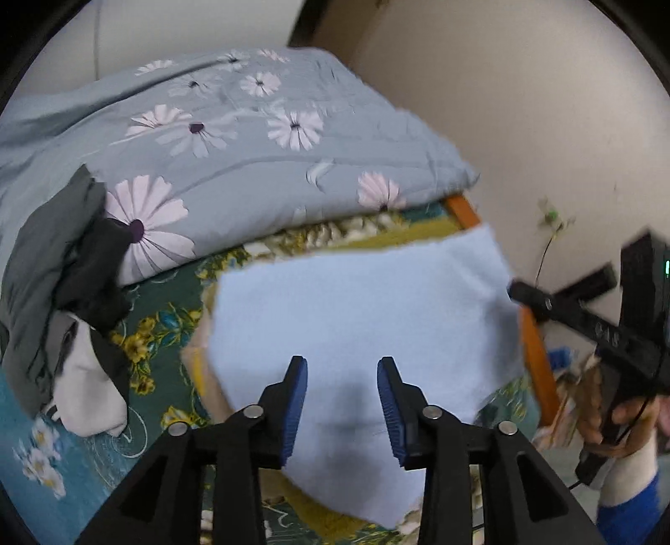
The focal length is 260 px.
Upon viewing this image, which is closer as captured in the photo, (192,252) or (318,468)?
(318,468)

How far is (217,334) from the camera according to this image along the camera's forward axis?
0.478 ft

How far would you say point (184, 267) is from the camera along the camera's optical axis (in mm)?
339

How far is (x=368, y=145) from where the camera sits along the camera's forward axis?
0.507m

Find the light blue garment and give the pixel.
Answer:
(360,306)

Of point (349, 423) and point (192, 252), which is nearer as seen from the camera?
point (349, 423)

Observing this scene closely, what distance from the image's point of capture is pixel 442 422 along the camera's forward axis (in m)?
0.070

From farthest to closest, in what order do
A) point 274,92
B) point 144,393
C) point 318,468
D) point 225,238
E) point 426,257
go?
point 274,92 > point 225,238 > point 144,393 > point 426,257 > point 318,468

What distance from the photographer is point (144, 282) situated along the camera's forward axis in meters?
0.311

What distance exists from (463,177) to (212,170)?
0.616 meters

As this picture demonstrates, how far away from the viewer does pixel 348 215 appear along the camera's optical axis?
0.472 metres

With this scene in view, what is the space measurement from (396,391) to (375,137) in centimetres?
58.6

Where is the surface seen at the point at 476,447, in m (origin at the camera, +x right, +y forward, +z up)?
(0.045, 0.062, -0.050)

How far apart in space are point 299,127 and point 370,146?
0.162 meters

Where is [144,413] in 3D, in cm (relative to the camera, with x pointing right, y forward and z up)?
(-26.0, 25.2, -16.6)

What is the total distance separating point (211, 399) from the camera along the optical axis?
0.615 ft

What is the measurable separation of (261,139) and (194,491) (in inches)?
20.37

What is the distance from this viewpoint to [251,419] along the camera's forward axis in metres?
0.073
